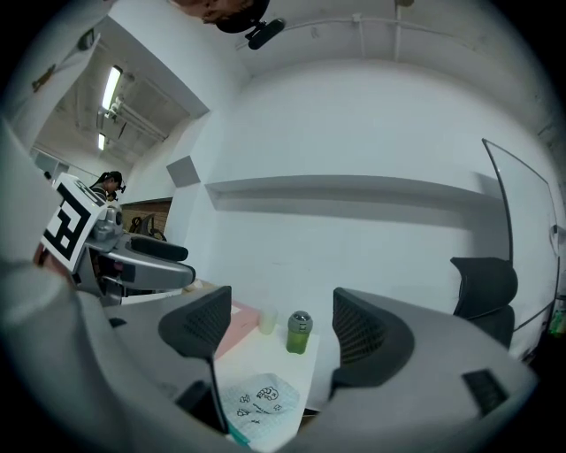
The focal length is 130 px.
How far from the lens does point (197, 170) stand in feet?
2.621

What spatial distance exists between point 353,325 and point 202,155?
1128 millimetres

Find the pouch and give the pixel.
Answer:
[254,402]

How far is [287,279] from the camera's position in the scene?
0.672m

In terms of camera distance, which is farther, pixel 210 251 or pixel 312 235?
pixel 210 251

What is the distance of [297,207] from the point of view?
0.749 m

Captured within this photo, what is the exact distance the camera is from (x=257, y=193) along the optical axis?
86.9 centimetres

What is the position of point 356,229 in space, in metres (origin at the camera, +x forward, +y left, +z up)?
(0.614, -0.370, -0.024)

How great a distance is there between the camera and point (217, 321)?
70 mm

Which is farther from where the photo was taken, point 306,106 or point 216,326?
point 306,106

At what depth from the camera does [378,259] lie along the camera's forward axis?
545 mm

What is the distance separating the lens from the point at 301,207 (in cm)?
74.1

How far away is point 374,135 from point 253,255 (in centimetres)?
95.4

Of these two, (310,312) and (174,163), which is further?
(174,163)

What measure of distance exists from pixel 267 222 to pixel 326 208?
350 mm

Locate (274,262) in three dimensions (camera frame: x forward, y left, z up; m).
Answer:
(0.720, 0.044, -0.208)

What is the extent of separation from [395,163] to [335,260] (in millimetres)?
548

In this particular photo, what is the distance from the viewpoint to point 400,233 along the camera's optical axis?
532 millimetres
